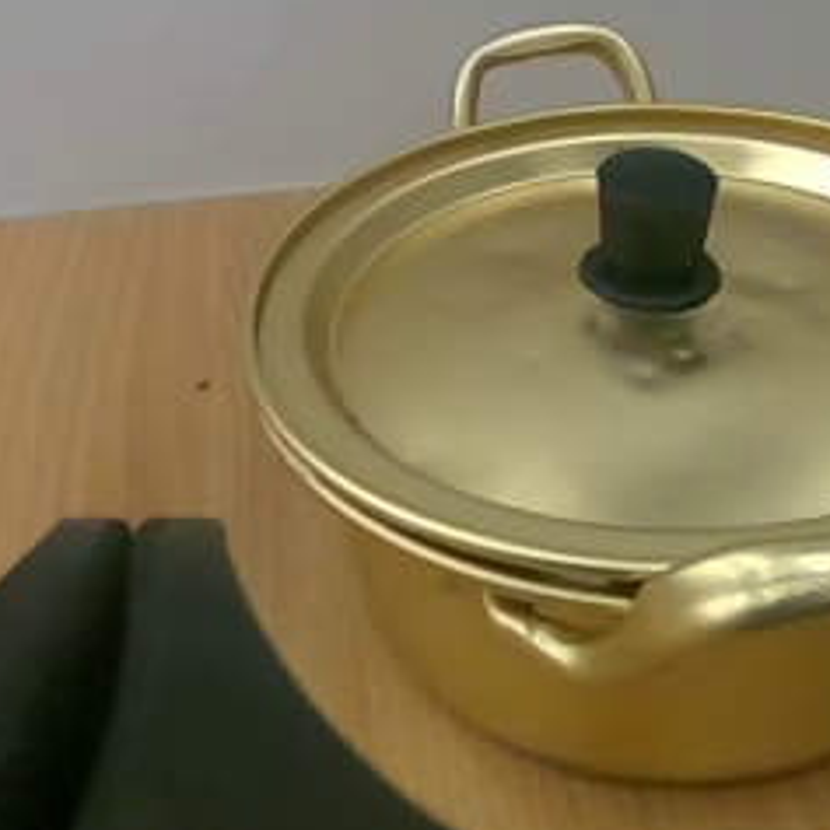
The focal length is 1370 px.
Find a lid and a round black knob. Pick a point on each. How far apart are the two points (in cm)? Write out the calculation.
Lid: pixel (635, 334), depth ≈ 26.2 cm
Round black knob: pixel (660, 194), depth ≈ 26.2 cm
Offset in the image plane ≈ 2.7 cm
Depth offset = 26.2 − 26.2 = 0.0 cm
Total distance = √(offset in the image plane² + depth offset²) = √(2.7² + 0.0²) = 2.7 cm
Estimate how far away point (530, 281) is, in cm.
28.4
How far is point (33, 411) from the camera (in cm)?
39.7
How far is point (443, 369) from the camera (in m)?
0.269
